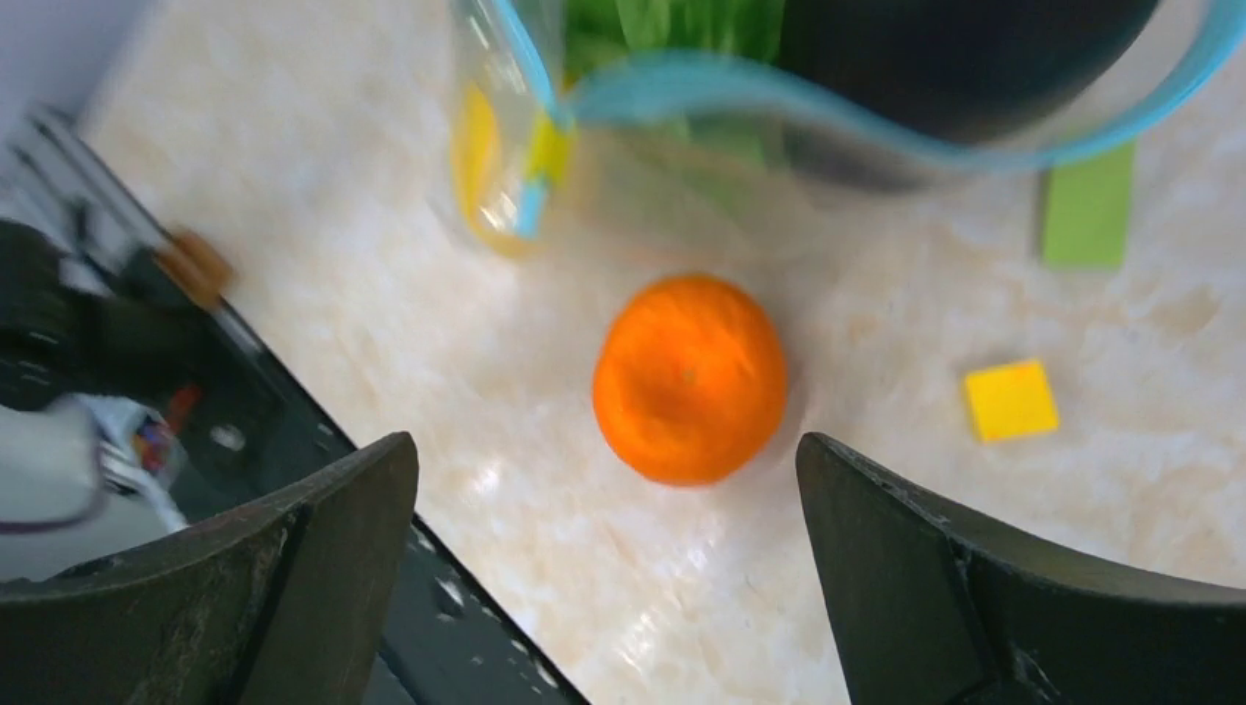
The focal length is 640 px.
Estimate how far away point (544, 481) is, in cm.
31.6
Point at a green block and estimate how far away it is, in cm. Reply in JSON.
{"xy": [1088, 184], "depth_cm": 23.3}
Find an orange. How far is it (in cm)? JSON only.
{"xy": [689, 378], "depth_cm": 24.1}
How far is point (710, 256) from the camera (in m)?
0.300
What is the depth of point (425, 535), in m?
0.338
